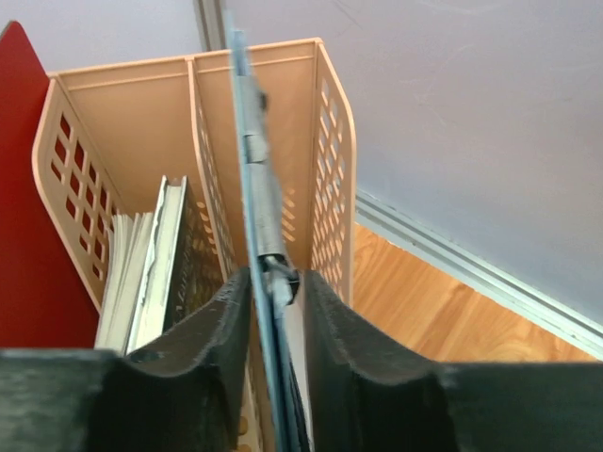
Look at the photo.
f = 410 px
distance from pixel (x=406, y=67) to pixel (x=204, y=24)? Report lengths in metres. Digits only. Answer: 0.281
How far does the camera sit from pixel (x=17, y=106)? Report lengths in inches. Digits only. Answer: 7.8
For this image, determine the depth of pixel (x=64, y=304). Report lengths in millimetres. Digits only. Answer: 235
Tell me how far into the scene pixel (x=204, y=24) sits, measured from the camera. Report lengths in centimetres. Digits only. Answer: 53.5
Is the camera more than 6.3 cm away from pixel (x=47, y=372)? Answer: Nope.
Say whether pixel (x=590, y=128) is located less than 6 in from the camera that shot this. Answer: Nope.
